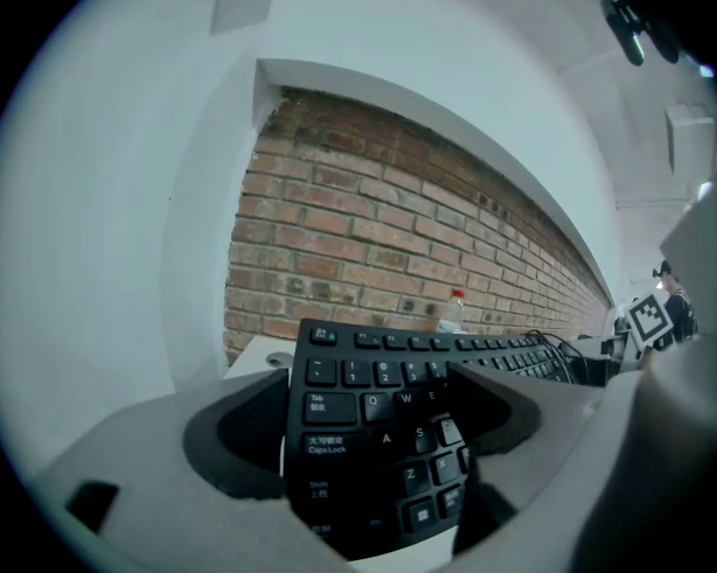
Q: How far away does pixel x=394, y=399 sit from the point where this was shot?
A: Approx. 9.1 cm
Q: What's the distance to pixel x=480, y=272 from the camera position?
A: Approx. 54.2 cm
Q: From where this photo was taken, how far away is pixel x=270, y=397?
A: Approx. 7.1 cm
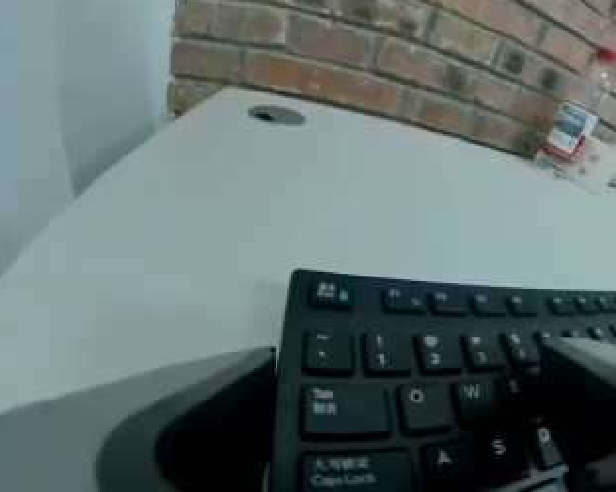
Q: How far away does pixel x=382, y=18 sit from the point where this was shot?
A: Approx. 32.2 cm
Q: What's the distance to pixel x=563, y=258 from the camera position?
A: Approx. 20.0 cm
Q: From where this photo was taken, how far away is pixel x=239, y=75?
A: Approx. 39.4 cm
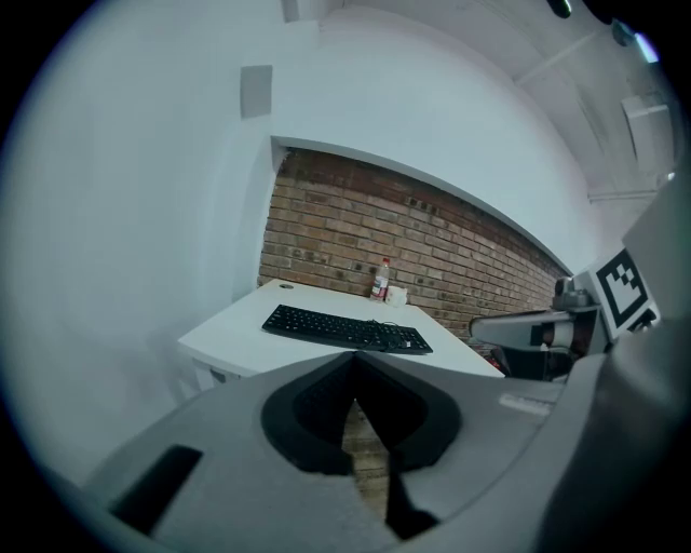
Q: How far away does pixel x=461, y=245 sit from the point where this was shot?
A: Approx. 87.1 cm
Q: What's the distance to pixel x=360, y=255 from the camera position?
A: Approx. 81.9 cm
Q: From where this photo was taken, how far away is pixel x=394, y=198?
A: Approx. 79.0 cm
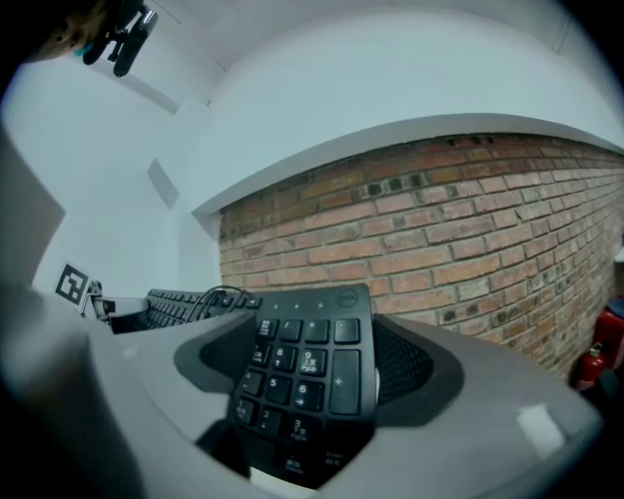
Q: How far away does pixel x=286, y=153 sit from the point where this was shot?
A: Approx. 38.4 cm
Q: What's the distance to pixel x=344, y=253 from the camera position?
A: Approx. 44.9 cm
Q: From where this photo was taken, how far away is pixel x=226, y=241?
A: Approx. 66.6 cm
